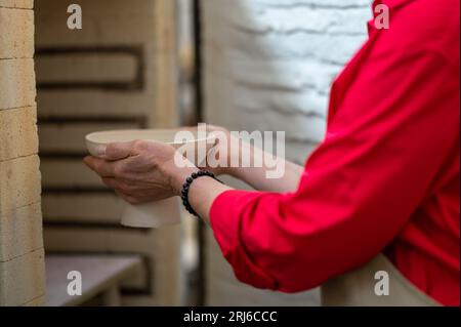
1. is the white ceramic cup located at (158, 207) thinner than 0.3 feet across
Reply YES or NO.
NO
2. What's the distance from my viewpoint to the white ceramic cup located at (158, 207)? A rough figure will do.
7 feet
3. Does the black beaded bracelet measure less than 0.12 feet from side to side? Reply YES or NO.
NO
